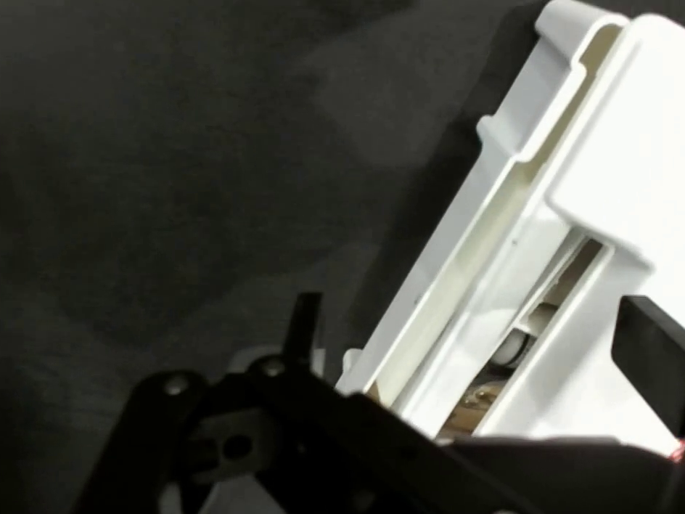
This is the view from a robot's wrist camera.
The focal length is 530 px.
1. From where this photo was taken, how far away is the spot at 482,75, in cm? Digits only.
18.9
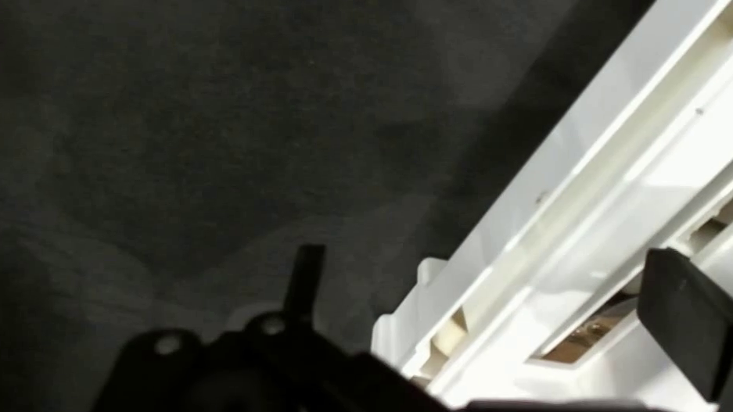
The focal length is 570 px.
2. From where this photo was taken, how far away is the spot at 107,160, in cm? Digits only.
19.9
